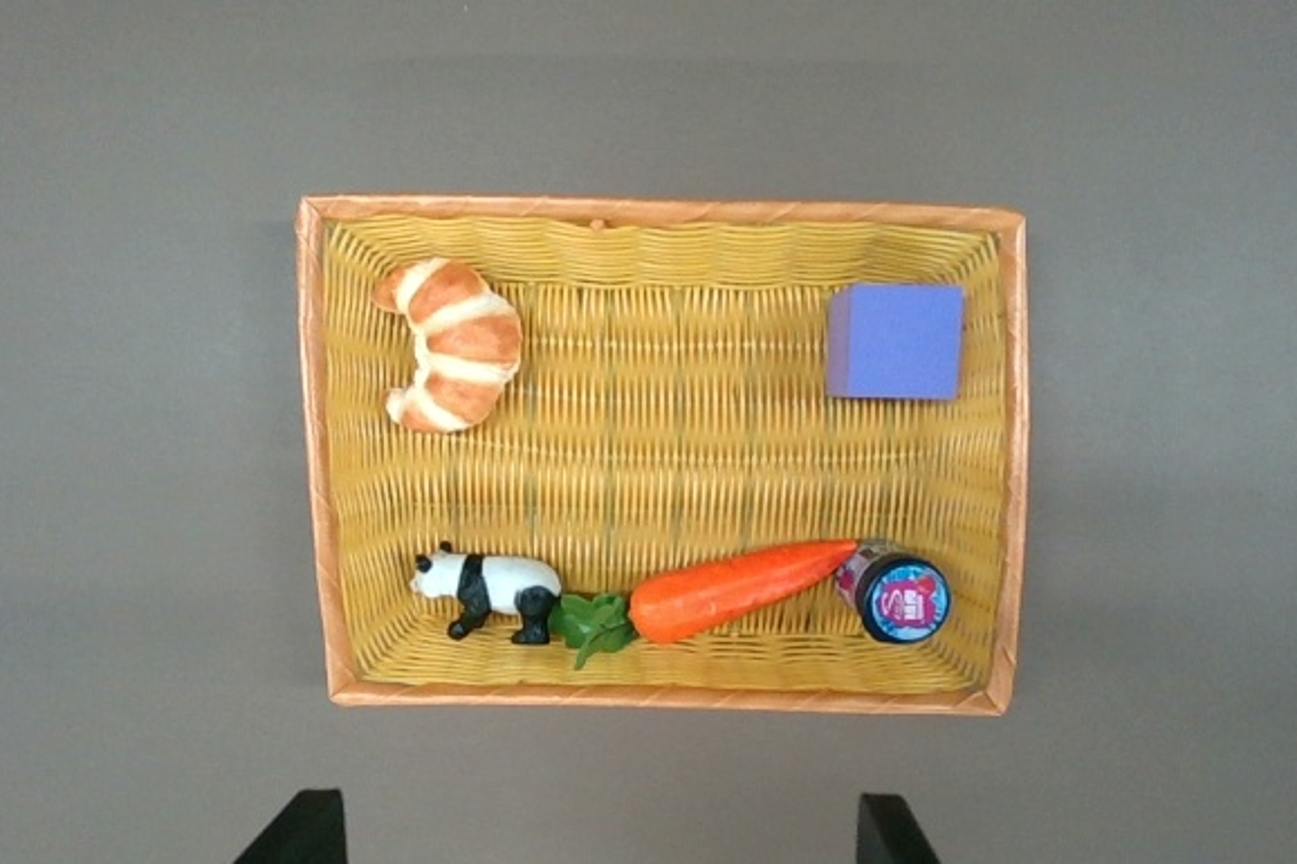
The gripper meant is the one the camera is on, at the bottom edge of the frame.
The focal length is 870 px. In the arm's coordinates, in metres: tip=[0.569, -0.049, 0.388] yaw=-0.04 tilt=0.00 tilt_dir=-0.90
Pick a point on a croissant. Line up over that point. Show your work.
Croissant: pixel (465, 328)
Spot straight below the gripper: (639, 560)
Offset right in the picture ≈ -0.092 m
Offset up in the picture ≈ 0.139 m
Picture right, in the arm's axes = (cos(yaw), sin(yaw)) = (cos(-0.04), sin(-0.04)) = (0.999, -0.040)
Picture up, in the arm's axes = (-sin(yaw), cos(yaw)) = (0.040, 0.999)
Move = offset right × picture right + offset up × picture up = -0.092 × (0.999, -0.040) + 0.139 × (0.040, 0.999) = (-0.086, 0.143) m
New position = tip + move = (0.569, -0.049) + (-0.086, 0.143) = (0.483, 0.094) m
Distance to move = √((-0.086)² + 0.143²) = 0.167 m
Lined up before moving (within 0.02 m)? 0.167 ≥ 0.02, so no
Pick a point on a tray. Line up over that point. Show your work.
Tray: pixel (665, 434)
Spot straight below the gripper: (639, 560)
Offset right in the picture ≈ 0.018 m
Offset up in the picture ≈ 0.079 m
Picture right, in the arm's axes = (cos(yaw), sin(yaw)) = (cos(-0.04), sin(-0.04)) = (0.999, -0.040)
Picture up, in the arm's axes = (-sin(yaw), cos(yaw)) = (0.040, 0.999)
Move = offset right × picture right + offset up × picture up = 0.018 × (0.999, -0.040) + 0.079 × (0.040, 0.999) = (0.021, 0.078) m
New position = tip + move = (0.569, -0.049) + (0.021, 0.078) = (0.590, 0.029) m
Distance to move = √(0.021² + 0.078²) = 0.081 m
Lined up before moving (within 0.02 m)? 0.081 ≥ 0.02, so no
